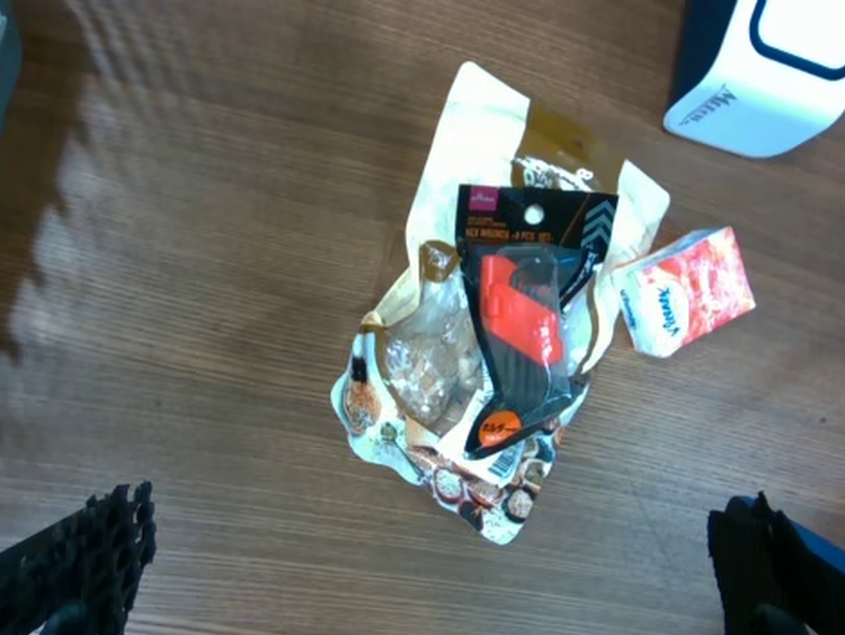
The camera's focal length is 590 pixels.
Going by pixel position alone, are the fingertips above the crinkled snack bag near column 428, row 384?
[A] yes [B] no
[B]
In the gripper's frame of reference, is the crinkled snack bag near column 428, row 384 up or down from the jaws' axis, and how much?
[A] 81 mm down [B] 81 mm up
[A]
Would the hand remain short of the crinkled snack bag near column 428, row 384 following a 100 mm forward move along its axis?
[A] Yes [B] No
[A]
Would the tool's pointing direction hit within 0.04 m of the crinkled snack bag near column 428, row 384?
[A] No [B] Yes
[A]
